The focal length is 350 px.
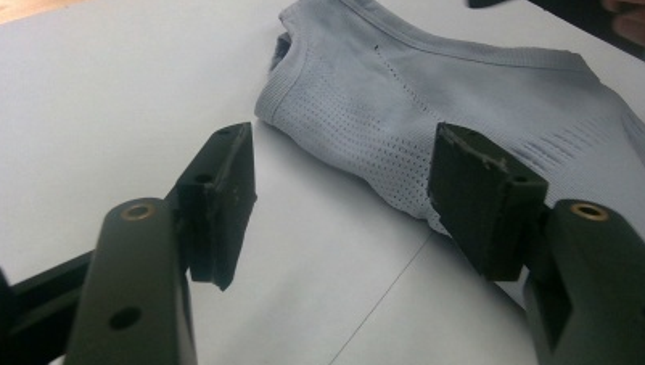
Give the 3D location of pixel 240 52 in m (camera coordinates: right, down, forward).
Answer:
(-0.062, -0.098, 0.262)

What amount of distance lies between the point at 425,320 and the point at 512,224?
0.366 ft

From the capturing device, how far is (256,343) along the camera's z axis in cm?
15.7

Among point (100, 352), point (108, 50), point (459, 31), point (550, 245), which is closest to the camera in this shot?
point (100, 352)

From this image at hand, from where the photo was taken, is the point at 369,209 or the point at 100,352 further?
the point at 369,209

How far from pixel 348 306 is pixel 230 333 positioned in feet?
0.188

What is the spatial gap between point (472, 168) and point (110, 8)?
293 millimetres

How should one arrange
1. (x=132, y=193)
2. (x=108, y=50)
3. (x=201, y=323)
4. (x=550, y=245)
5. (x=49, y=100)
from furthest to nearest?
(x=108, y=50)
(x=49, y=100)
(x=132, y=193)
(x=201, y=323)
(x=550, y=245)

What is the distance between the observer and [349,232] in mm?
196

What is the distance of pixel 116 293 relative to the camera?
0.054m

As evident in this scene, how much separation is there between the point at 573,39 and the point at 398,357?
0.389 meters

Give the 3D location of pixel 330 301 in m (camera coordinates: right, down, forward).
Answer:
(0.004, 0.059, 0.174)

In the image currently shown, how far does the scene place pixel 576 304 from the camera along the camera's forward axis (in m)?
0.063

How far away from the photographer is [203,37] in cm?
26.3

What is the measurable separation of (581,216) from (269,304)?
133 millimetres

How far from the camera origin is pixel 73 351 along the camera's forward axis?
46 mm

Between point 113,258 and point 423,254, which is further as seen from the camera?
point 423,254

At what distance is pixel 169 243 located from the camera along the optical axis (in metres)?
0.065

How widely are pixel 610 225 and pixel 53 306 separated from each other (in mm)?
111

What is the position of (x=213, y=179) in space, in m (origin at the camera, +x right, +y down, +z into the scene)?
(-0.024, -0.001, 0.077)

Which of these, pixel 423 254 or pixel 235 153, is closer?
pixel 235 153

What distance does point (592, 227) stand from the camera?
0.072 metres

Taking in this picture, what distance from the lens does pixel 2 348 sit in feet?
0.187
